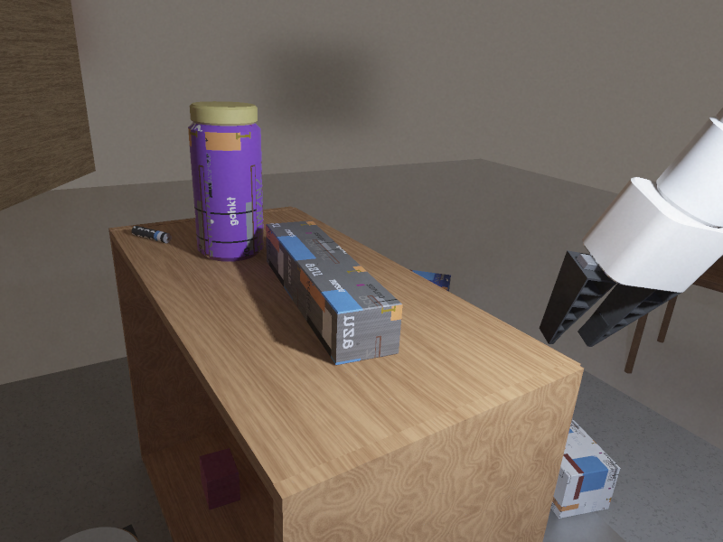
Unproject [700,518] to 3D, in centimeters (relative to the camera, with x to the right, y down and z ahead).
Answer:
(40.2, 29.4, 62.4)

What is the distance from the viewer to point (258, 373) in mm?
320

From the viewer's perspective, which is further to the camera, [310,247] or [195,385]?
[195,385]

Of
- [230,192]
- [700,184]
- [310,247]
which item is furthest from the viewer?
[230,192]

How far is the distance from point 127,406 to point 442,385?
2.011ft

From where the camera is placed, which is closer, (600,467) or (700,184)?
(700,184)

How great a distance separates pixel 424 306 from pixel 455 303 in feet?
0.090

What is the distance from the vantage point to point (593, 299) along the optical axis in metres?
0.411

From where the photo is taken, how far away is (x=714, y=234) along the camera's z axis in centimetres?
36.0

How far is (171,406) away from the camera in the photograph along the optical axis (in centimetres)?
66.3

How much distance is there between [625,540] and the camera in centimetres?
59.1

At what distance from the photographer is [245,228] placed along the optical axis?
47.6 cm

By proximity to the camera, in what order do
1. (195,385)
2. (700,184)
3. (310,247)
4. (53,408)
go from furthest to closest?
(53,408)
(195,385)
(310,247)
(700,184)

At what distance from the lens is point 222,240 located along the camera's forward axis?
47.3 centimetres

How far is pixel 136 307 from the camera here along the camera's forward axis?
595 mm

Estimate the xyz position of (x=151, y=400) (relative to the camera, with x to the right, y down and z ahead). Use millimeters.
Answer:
(-257, 159, 645)

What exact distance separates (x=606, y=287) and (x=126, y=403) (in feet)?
2.226

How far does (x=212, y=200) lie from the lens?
1.508ft

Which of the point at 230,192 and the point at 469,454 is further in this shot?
the point at 230,192

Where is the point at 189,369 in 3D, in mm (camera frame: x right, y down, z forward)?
(-215, 123, 659)

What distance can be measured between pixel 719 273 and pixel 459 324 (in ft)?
6.279

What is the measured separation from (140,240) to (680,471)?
727 millimetres

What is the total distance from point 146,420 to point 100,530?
25.6cm
